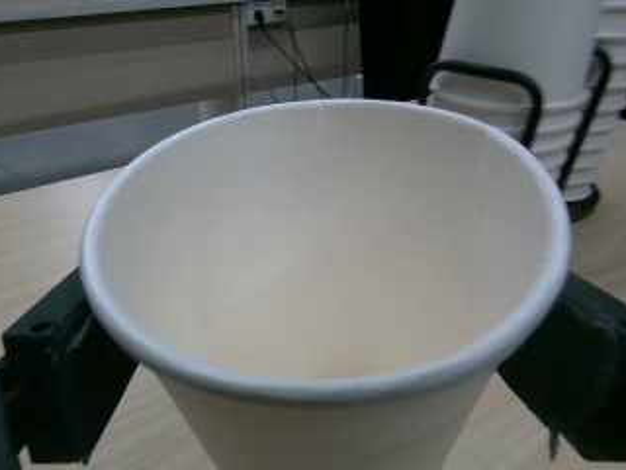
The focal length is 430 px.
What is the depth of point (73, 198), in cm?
39.2
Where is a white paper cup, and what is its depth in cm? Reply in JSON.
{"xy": [323, 284], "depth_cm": 11.9}
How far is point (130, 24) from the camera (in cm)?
146.3
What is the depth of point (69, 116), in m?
1.53
